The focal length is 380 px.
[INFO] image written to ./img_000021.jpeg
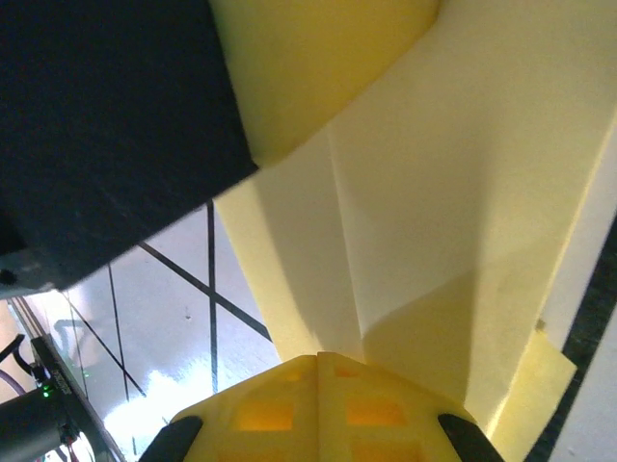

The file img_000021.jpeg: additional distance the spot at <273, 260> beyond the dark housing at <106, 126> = 5.7cm
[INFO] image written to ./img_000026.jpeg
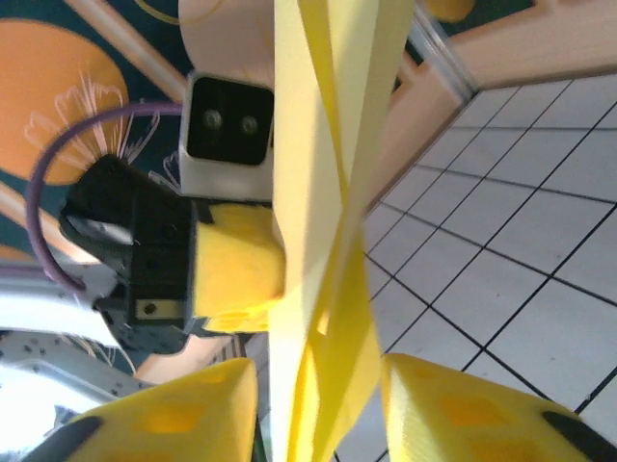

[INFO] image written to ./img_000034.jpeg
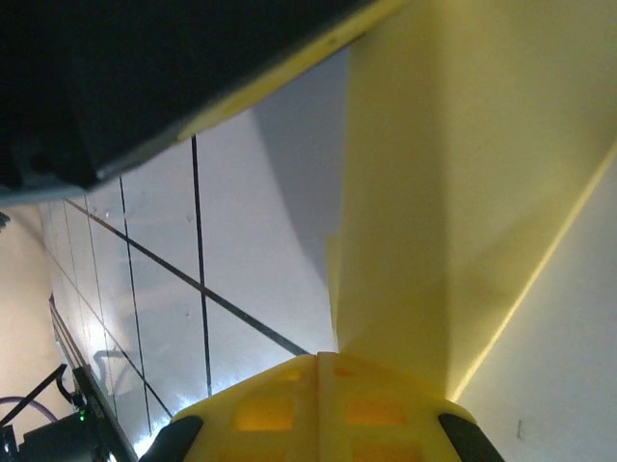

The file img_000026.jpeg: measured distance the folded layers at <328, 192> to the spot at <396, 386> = 4.7cm
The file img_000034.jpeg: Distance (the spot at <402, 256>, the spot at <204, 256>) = 9.6cm
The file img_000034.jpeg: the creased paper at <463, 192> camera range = 6.9cm
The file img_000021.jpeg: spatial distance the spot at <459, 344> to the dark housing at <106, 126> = 6.4cm
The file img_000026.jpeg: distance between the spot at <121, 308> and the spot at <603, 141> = 54.5cm
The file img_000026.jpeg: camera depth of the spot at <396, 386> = 7.9cm
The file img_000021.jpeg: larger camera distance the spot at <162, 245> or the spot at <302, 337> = The spot at <162, 245>
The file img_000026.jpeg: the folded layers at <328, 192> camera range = 9.5cm
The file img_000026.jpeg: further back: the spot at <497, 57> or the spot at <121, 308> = The spot at <497, 57>
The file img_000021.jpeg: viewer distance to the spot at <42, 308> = 38.6cm
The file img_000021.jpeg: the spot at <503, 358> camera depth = 6.4cm
